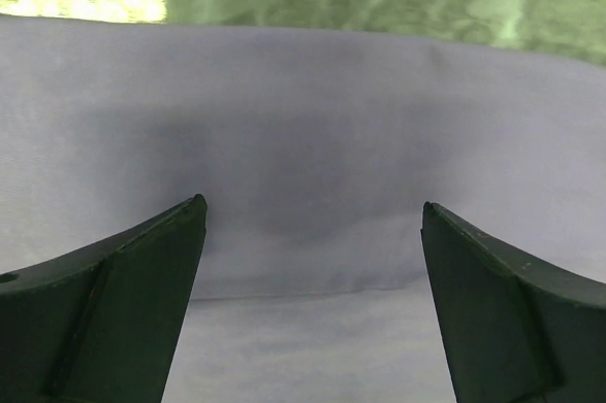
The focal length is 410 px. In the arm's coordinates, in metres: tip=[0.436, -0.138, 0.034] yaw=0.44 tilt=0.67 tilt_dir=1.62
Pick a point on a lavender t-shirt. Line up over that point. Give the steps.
Lavender t-shirt: pixel (330, 148)
Where the gripper would land: (301, 191)
Error right in the picture: about 0.012 m
Error up in the picture: about 0.018 m
Picture right, in the arm's axes = (cos(yaw), sin(yaw)) = (cos(0.44), sin(0.44)) = (0.905, 0.426)
Picture up, in the arm's axes = (-sin(yaw), cos(yaw)) = (-0.426, 0.905)
Move = error right * picture right + error up * picture up = 0.012 * (0.905, 0.426) + 0.018 * (-0.426, 0.905) = (0.003, 0.021) m
Target = tip + move = (0.436, -0.138) + (0.003, 0.021) = (0.439, -0.117) m
Distance to move = sqrt(0.003^2 + 0.021^2) = 0.021 m
Lined up to begin with (within 0.02 m)? 0.021 >= 0.02, so no
